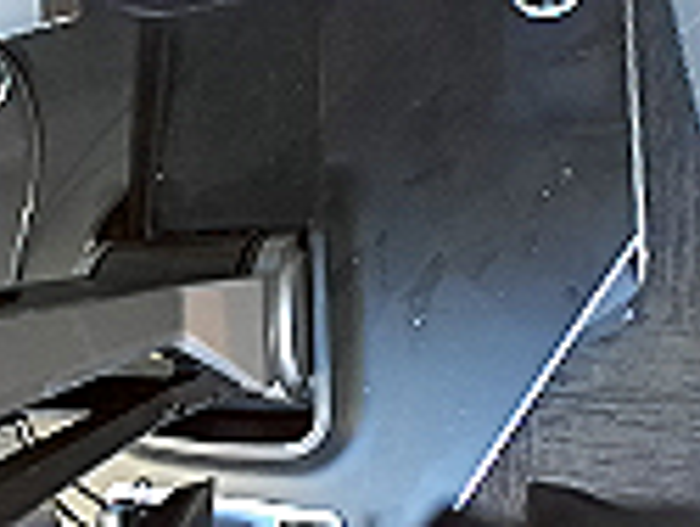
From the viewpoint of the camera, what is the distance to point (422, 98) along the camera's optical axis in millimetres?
413

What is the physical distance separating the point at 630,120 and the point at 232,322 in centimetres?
32.1

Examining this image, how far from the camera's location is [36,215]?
479 millimetres

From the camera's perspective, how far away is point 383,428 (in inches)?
15.74

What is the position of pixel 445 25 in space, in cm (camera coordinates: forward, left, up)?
(41.3, -7.7, 19.5)

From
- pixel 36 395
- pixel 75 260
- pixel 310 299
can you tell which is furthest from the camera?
pixel 75 260

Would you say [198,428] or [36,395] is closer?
[36,395]

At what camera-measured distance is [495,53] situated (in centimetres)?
40.3

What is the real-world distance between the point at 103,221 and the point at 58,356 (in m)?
0.317

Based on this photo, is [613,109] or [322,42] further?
[322,42]

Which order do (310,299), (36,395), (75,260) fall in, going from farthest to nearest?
1. (75,260)
2. (310,299)
3. (36,395)

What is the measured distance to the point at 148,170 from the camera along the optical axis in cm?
47.8

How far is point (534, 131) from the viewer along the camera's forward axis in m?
0.395

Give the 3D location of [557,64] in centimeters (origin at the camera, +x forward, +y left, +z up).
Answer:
(39.4, -15.7, 15.2)

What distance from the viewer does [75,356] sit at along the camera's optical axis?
0.177 metres

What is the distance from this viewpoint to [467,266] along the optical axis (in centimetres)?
39.7

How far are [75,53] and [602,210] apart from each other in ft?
1.687

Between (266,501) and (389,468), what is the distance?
0.112 m

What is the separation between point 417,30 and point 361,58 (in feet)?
0.164

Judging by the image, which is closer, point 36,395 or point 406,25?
point 36,395

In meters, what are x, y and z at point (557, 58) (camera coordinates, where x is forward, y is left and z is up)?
(0.394, -0.157, 0.156)

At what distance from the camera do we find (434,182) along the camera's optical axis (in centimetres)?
40.6

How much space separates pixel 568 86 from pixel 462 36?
9.1 centimetres
